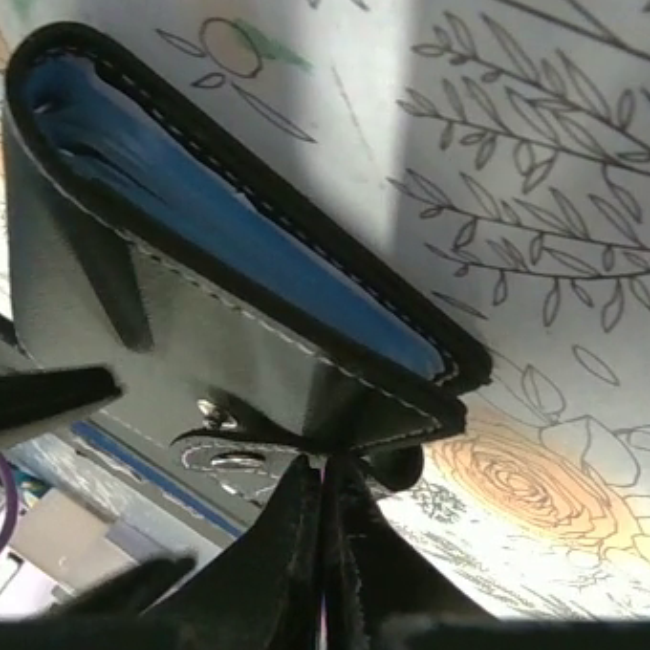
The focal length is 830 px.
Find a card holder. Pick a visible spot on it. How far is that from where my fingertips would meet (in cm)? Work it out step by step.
Where the fingertips would meet: pixel (324, 471), depth ≈ 14.9 cm
Card holder: pixel (194, 281), depth ≈ 11.2 cm
Ahead = object depth − fingertip depth = 11.2 − 14.9 = -3.7 cm
Right of the fingertips ≈ -1.7 cm
Down from the fingertips ≈ -3.0 cm
Straight-line distance = √(ahead² + right² + down²) = √((-3.7)² + (-1.7)² + (-3.0)²) = 5.1 cm
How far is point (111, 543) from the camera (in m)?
0.66
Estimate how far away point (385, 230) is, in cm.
10.5
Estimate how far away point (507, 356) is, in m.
0.11
